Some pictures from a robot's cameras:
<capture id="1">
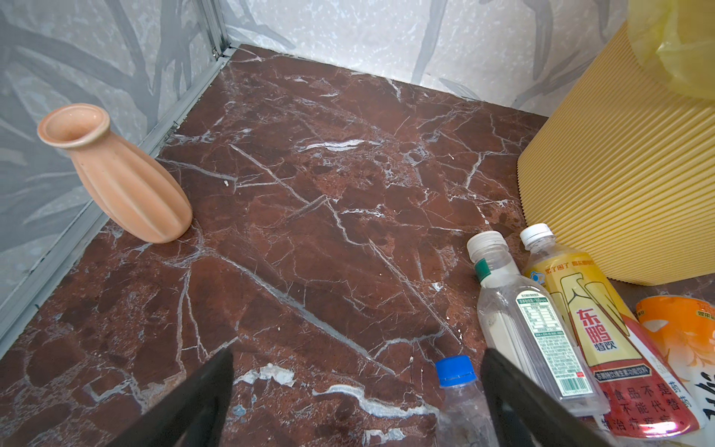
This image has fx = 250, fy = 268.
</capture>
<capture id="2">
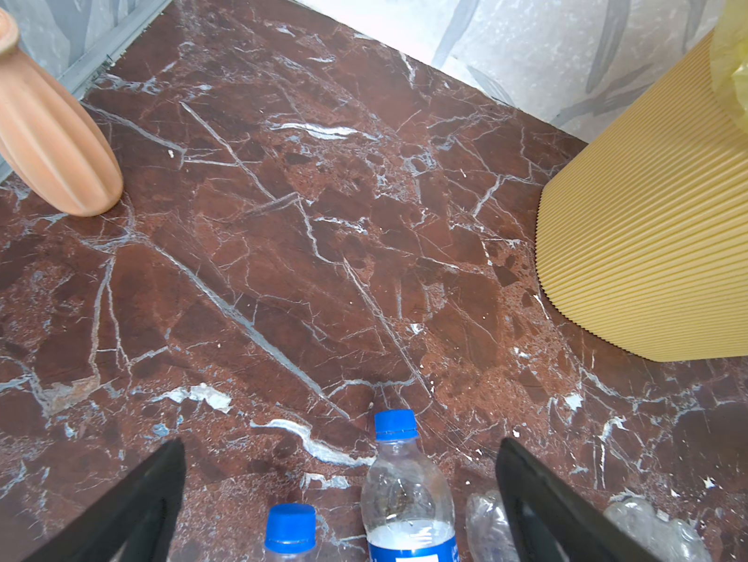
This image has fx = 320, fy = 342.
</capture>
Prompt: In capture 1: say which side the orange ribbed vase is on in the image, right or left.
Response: left

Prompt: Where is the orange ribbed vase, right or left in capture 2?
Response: right

